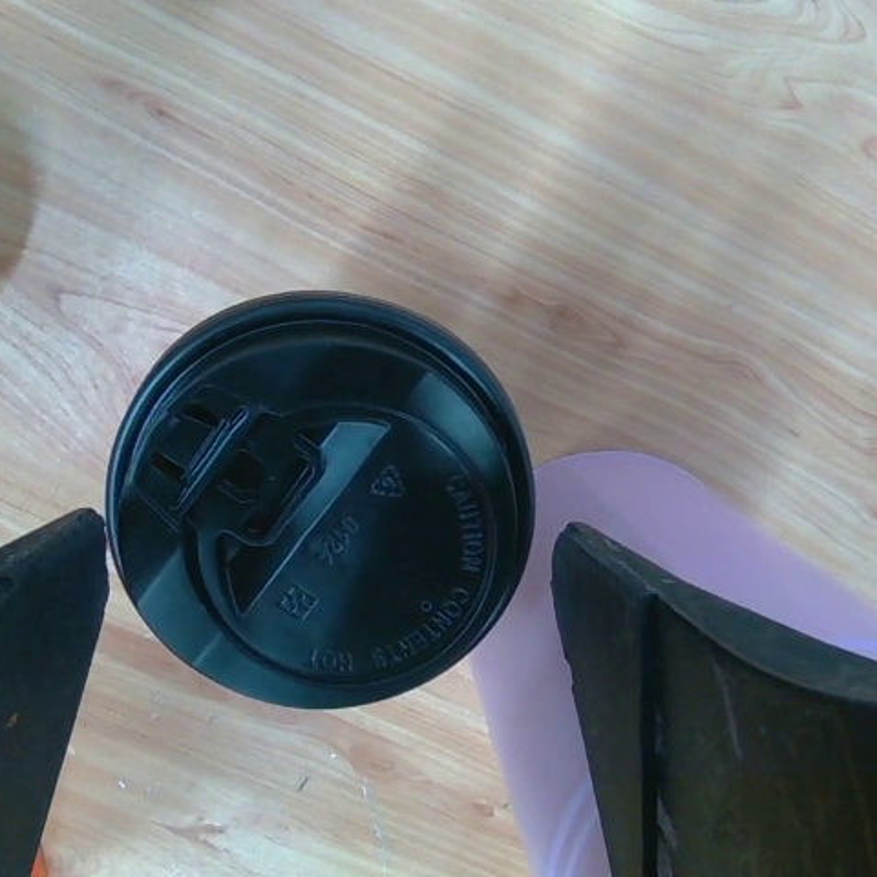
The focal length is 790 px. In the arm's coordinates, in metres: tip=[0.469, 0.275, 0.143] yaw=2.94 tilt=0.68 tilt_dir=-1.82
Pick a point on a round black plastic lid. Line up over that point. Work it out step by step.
Round black plastic lid: pixel (320, 479)
Going straight down, the gripper lands at: (328, 522)
Error right in the image ~ -0.002 m
Error up in the image ~ 0.008 m
Image right, in the arm's axes = (cos(yaw), sin(yaw)) = (cos(2.94), sin(2.94)) = (-0.980, 0.200)
Image up, in the arm's axes = (-sin(yaw), cos(yaw)) = (-0.200, -0.980)
Move = error right * image right + error up * image up = -0.002 * (-0.980, 0.200) + 0.008 * (-0.200, -0.980) = (0.000, -0.008) m
New position = tip + move = (0.469, 0.275) + (0.000, -0.008) = (0.469, 0.267) m
Length of the move = sqrt(0.000**2 + (-0.008)**2) = 0.008 m
Lined up before the move (within 0.02 m)? 0.008 < 0.02, so yes
